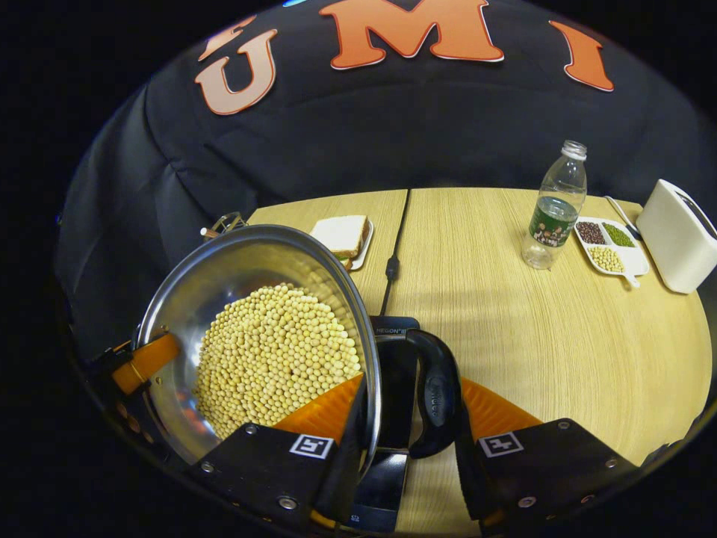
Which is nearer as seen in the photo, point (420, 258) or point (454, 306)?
point (454, 306)

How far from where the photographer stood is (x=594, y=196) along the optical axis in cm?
37.2

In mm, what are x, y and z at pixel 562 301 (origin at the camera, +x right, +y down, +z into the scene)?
(292, 53, 250)

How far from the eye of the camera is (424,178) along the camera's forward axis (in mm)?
567

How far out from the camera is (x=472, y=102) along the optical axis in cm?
35.5

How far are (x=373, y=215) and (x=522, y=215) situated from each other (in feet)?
1.049

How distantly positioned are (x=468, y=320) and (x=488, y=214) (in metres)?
0.272

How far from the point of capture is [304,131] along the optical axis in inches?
20.14

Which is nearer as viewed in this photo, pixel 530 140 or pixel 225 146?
pixel 530 140

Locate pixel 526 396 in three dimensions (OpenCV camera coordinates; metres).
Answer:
(0.187, 0.172, 0.190)

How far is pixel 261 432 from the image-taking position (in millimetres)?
68

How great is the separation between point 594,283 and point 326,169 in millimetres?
686

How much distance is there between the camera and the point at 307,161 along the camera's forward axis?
59.5 centimetres

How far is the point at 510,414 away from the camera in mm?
70

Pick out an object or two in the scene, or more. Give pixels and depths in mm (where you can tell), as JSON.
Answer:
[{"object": "water bottle", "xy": [555, 209]}, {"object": "plate", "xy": [363, 251], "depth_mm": 405}, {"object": "black induction cooktop", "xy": [394, 351]}, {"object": "black cable", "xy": [394, 246]}, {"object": "white toaster", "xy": [680, 235]}]

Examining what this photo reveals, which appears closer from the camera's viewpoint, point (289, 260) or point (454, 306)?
point (289, 260)

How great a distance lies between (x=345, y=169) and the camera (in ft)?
1.974

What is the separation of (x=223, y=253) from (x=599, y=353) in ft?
1.582
